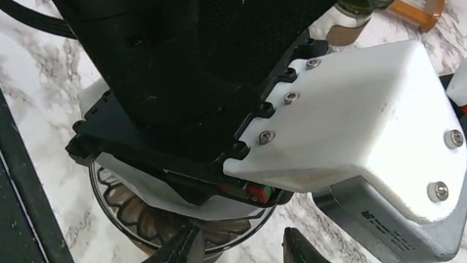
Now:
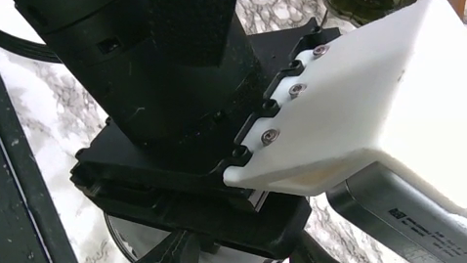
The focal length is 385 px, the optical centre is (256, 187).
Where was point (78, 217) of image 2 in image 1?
[61, 187]
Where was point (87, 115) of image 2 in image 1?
[71, 86]
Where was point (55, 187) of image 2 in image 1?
[38, 157]
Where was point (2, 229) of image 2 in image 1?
out of view
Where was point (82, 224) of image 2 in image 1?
[65, 194]
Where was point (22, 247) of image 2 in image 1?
[5, 215]
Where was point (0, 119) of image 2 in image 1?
out of view
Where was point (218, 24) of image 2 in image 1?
moved
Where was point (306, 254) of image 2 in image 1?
on the gripper
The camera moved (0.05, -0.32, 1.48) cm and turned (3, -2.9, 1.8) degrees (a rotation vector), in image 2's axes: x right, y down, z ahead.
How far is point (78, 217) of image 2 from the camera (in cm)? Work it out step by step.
Same point in image 1: (61, 187)
Lens distortion: small
Without the rotation = (61, 187) rotated by (-3, 2.9, -1.8) degrees = (85, 213)
Shift in x = 85 - 78 = 7 px, too small to triangulate
Estimated depth ≈ 38.5 cm
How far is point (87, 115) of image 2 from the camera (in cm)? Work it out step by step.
Same point in image 1: (71, 86)
Lens distortion: small
Without the rotation = (71, 86) rotated by (-3, 2.9, -1.8) degrees = (94, 115)
Shift in x = 94 - 87 = 7 px, too small to triangulate
Estimated depth ≈ 42.9 cm
